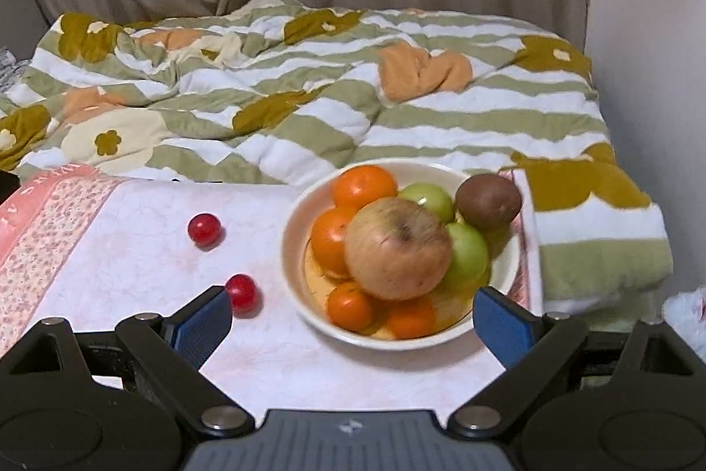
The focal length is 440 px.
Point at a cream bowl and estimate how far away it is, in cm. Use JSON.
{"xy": [293, 271], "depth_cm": 35.0}
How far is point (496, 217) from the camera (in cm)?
32.1
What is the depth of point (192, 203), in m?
0.451
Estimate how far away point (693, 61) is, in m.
0.605
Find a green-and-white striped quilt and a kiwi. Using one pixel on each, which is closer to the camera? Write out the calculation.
Green-and-white striped quilt: pixel (119, 98), depth: about 98.9 cm
Kiwi: pixel (489, 200), depth: about 32.4 cm
Depths: 32.4 < 98.9
Closer to the camera: kiwi
